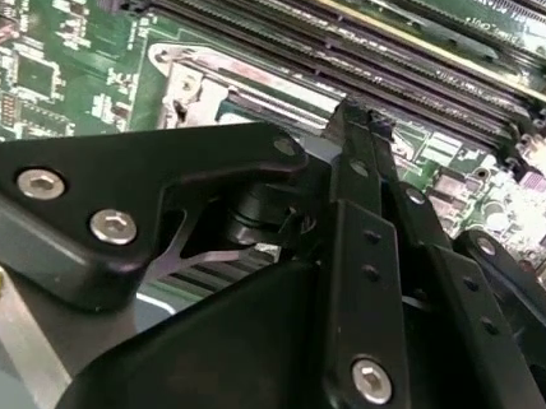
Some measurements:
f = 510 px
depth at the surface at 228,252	10.8 cm.
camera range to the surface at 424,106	17.0 cm.
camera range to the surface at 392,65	16.3 cm.
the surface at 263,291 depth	8.0 cm.
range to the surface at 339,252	8.3 cm.
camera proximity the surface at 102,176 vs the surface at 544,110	The surface at 102,176.
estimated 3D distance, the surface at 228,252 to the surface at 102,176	3.5 cm.
